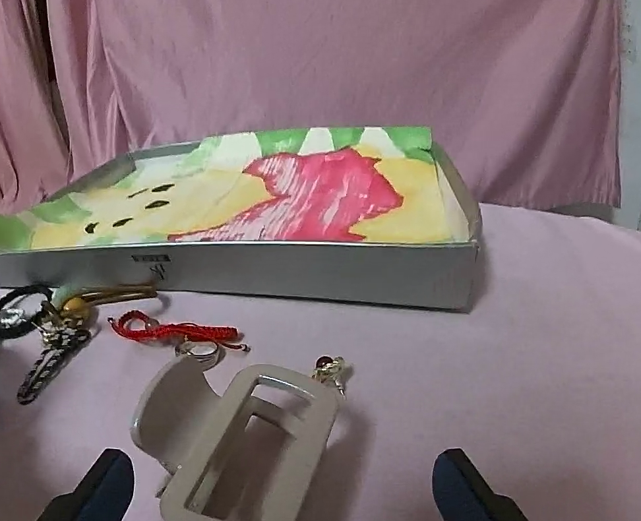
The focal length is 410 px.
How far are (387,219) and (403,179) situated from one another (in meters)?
0.078

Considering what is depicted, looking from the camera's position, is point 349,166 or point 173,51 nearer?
point 349,166

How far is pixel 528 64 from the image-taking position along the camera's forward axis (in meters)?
0.843

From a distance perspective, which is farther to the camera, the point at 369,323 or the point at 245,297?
the point at 245,297

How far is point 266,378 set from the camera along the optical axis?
12.2cm

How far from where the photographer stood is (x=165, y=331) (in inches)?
6.99

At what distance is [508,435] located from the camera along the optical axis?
5.22 inches

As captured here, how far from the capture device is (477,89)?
0.904 metres

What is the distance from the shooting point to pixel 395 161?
37.1 cm

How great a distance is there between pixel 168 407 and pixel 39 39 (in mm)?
1561

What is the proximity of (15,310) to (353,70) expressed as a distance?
0.919m

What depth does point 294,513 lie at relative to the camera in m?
0.085

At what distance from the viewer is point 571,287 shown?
22.0 centimetres

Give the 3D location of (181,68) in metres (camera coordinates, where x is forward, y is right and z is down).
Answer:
(0.920, -0.334, -0.510)

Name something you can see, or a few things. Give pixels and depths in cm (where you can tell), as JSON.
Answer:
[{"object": "red cord bracelet", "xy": [178, 331]}, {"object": "small gold earring", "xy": [333, 370], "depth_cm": 15.8}, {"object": "grey tray", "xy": [277, 278], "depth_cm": 19.9}]

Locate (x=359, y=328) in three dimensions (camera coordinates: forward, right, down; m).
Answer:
(0.189, 0.019, 0.032)

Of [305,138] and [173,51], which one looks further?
[173,51]

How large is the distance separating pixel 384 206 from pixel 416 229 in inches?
1.82
